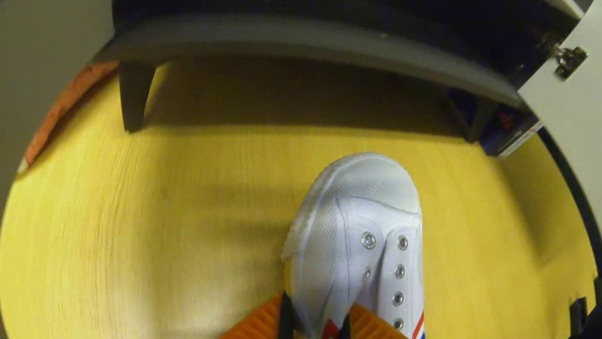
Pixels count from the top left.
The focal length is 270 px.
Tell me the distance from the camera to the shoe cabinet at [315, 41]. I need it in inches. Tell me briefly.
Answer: About 7.6 inches from the camera.
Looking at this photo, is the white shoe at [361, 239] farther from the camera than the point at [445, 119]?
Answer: no
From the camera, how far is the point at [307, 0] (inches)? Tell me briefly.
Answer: It's about 11.2 inches away.
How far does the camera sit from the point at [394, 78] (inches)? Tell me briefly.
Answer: Looks like 16.5 inches.
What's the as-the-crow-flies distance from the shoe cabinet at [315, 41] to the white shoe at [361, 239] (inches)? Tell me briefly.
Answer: My estimate is 6.7 inches.
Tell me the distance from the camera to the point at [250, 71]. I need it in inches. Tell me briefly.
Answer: I'd say 13.7 inches.
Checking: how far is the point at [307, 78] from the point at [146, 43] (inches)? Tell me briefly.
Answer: ~9.5 inches
